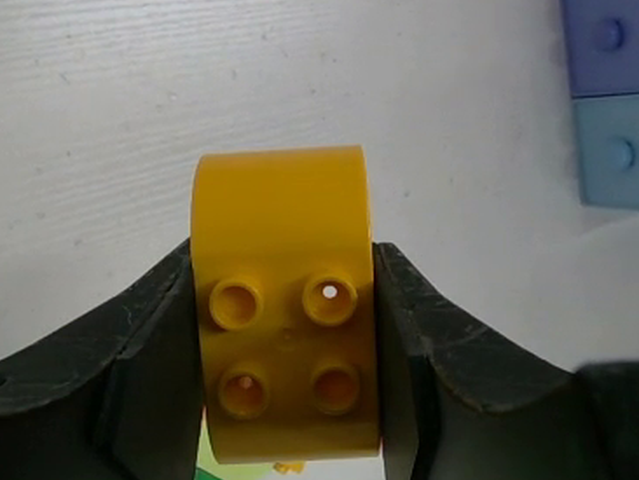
Need depth of the point at [589, 128] from the camera. No need to be exact. Reply in plain English.
Answer:
The point at [589, 128] sits about 44 cm away.
how far the point at [589, 128] from the point at [264, 414]
No need to be exact. Reply in plain English.
Answer:
roughly 38 cm
How much distance separates the camera from the point at [636, 21]? No need to be exact. Reply in plain English.
Answer:
I'd say 39 cm.
Given the point at [168, 138] and the point at [367, 295], return the one closer to the camera. Reply in plain English.
Answer:
The point at [367, 295] is closest.
Range to the point at [264, 414]? No need to be exact. Reply in plain English.
Answer:
Its depth is about 12 cm.
How far off is the point at [308, 316] from whoever took this picture? No need to be exact. Reply in plain English.
Answer:
It's about 12 cm away.
What's the distance to the point at [304, 320] from the camera position? No need to be exact. Reply in plain English.
Answer:
It's roughly 12 cm from the lens.
